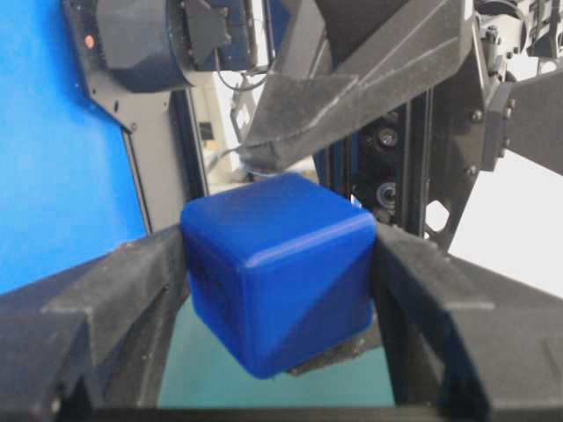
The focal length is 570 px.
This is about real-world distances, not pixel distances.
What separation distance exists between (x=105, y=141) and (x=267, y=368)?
47.4 cm

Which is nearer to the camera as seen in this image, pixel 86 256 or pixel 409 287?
pixel 409 287

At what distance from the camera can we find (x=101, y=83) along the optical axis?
0.533 m

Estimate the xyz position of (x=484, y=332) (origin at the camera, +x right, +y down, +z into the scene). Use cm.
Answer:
(2.9, 1.6, 8.1)

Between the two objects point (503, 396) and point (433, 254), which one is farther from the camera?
point (433, 254)

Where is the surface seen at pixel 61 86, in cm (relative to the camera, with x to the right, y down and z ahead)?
(-19.2, -11.7, 50.6)

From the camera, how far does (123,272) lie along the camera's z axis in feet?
0.366

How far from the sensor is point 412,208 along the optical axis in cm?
22.3

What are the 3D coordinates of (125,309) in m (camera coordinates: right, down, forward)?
(-0.029, 0.017, 0.110)

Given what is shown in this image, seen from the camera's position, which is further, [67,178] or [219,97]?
[219,97]

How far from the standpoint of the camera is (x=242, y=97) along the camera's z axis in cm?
101.2

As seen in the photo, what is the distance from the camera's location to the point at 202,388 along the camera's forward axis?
642 millimetres

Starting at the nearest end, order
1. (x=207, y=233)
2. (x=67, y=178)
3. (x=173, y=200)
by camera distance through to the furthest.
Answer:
(x=207, y=233), (x=67, y=178), (x=173, y=200)

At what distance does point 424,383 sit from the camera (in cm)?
11.7

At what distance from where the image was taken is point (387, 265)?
124mm

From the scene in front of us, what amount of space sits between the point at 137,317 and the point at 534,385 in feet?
0.259

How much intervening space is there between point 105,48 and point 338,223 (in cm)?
45.9

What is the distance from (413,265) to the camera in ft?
0.368

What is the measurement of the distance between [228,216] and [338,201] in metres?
0.028

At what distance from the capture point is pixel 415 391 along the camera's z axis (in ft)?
0.380

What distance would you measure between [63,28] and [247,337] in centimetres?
45.6

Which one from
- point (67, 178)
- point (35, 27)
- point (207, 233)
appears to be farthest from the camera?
point (67, 178)

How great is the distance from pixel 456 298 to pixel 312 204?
0.194 feet
